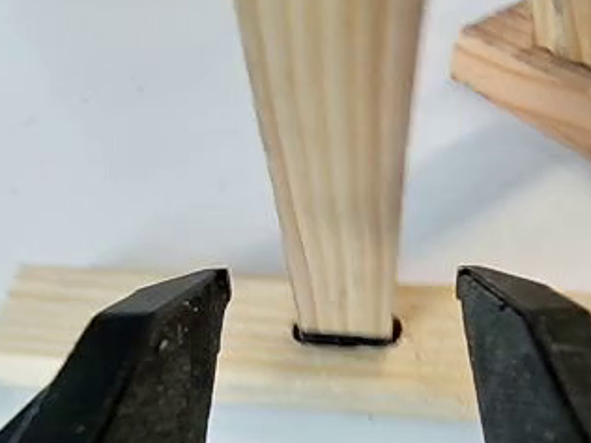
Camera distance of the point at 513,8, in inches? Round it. 10 in
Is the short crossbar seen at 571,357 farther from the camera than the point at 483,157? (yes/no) No
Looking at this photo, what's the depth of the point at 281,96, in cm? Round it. 10 cm
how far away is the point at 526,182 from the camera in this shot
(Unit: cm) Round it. 21 cm
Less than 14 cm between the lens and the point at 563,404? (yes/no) Yes
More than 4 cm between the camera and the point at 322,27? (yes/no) Yes
